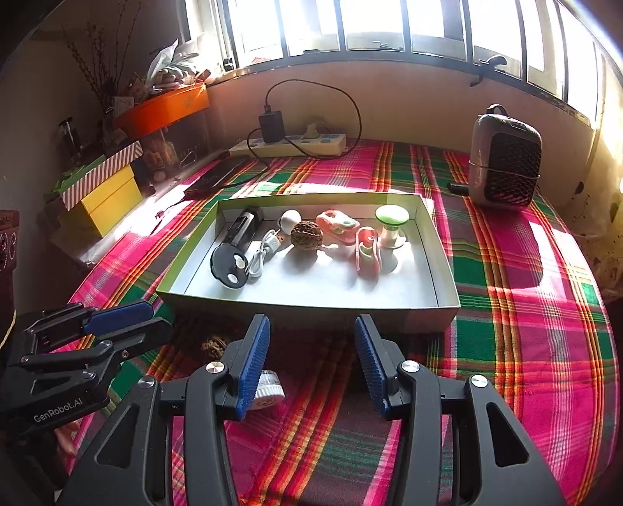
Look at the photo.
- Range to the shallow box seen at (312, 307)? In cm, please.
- about 15.4 cm
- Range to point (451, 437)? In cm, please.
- about 10.4 cm
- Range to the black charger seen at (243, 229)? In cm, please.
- about 25.1 cm
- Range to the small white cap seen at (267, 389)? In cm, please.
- about 12.8 cm
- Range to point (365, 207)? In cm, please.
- about 25.8 cm
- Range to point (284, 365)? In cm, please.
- about 16.3 cm
